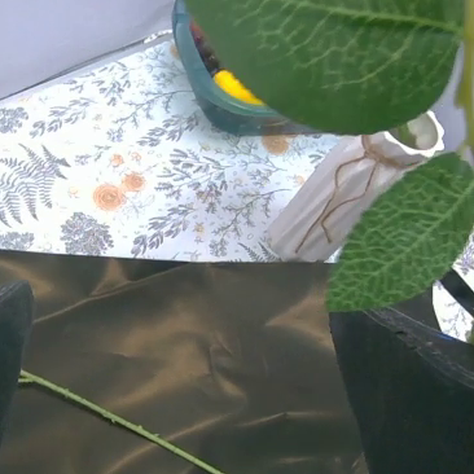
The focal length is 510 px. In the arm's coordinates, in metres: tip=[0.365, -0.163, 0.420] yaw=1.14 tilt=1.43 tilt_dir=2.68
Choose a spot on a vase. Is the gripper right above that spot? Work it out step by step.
Vase: at (365, 163)
Spot straight below the gripper: (79, 461)
Offset right in the image ~ 0.220 m
Offset up in the image ~ 0.240 m
Image right, in the arm's axes = (cos(yaw), sin(yaw)) = (cos(1.14), sin(1.14)) = (0.418, 0.909)
Image up, in the arm's axes = (-sin(yaw), cos(yaw)) = (-0.909, 0.418)
Move = offset right * image right + offset up * image up = 0.220 * (0.418, 0.909) + 0.240 * (-0.909, 0.418) = (-0.126, 0.300) m
Target = tip + move = (0.365, -0.163) + (-0.126, 0.300) = (0.239, 0.137) m
Distance to move = sqrt((-0.126)**2 + 0.300**2) = 0.325 m
Lined up (within 0.02 m)? 0.325 >= 0.02, so no
